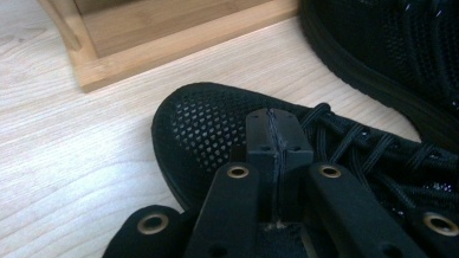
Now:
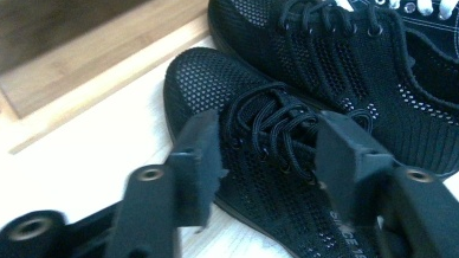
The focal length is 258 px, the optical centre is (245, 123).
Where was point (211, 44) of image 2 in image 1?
[295, 25]
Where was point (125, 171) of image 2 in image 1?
hidden
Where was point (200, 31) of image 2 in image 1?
[286, 10]
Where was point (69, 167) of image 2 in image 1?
[137, 116]
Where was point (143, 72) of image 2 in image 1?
[226, 38]
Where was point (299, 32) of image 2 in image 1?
[423, 14]
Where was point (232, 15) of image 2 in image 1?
out of view
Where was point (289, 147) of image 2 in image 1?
moved
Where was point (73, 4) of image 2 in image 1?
out of view
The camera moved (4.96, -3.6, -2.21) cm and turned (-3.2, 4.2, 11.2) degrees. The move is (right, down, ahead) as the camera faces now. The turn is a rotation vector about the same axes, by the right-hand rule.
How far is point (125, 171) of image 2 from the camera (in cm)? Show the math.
Match in image 1: hidden, so can't triangulate
Estimated depth ≈ 21.9 cm
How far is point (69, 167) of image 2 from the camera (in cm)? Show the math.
Match in image 1: (137, 116)
Lens distortion: small
Corrected for the turn = (137, 116) rotated by (3.2, -4.2, -11.2) degrees = (113, 125)
Parallax in x = 113 − 69 = 44 px
Pixels from centre = 113 − 245 = -132 px
Depth = (focal length × move right − pixels from centre × move ahead) ÷ parallax = (258 × 4.96 − (-132) × (-2.21)) ÷ 44 = (1279.68 − 291.72) ÷ 44 = 987.96 ÷ 44 = 22.5 cm
